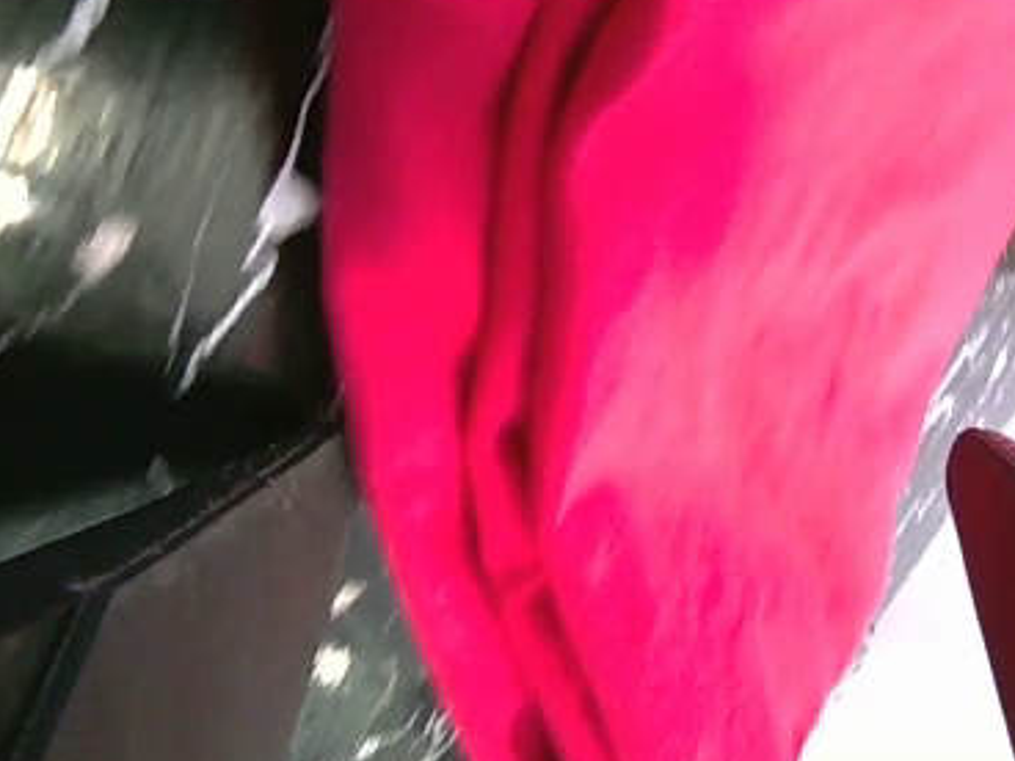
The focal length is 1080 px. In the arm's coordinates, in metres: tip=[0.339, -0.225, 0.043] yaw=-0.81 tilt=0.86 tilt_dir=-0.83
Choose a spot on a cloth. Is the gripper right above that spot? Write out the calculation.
Cloth: pixel (724, 23)
Where the gripper would land: (621, 444)
Offset right in the image ≈ 0.026 m
Offset up in the image ≈ 0.053 m
Image right, in the arm's axes = (cos(yaw), sin(yaw)) = (cos(-0.81), sin(-0.81)) = (0.689, -0.724)
Image up, in the arm's axes = (-sin(yaw), cos(yaw)) = (0.724, 0.689)
Move = offset right × image right + offset up × image up = 0.026 × (0.689, -0.724) + 0.053 × (0.724, 0.689) = (0.056, 0.018) m
New position = tip + move = (0.339, -0.225) + (0.056, 0.018) = (0.395, -0.207) m
Distance to move = √(0.056² + 0.018²) = 0.059 m
Lined up (within 0.02 m)? 0.059 ≥ 0.02, so no
